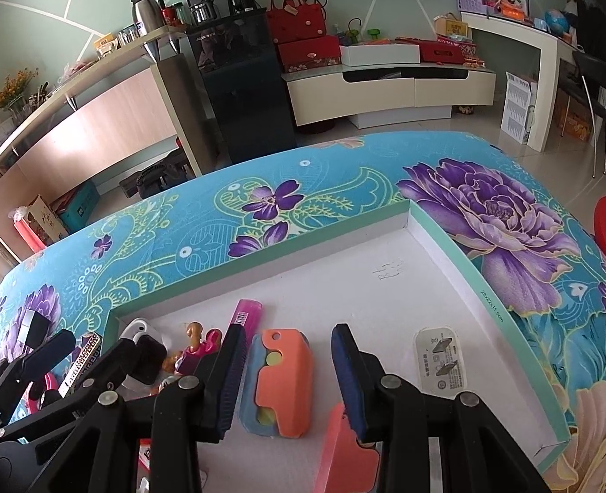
[request] 200 mm: is the white charger located at 440,363 farther than that from the camera? (Y/N)
[reply] N
[request] At what distance from the camera does the point at 505,150 appear? I need it in millimetres.
[reply] 1074
[request] Estimate depth: the point at 103,255. I need it in millimetres.
[reply] 286
[request] which of the point at 254,398 and the point at 178,302 does the camera see from farther away
[reply] point at 178,302
[request] Would you say the pink comb located at 246,316 lies more than 90 mm from where the camera is? (Y/N)
[reply] Y
[request] How far is the point at 158,125 from where the picture was taken? I need it in millimetres.
[reply] 1130
[request] the depth at the point at 113,210? I need it in millimetres.
[reply] 1229
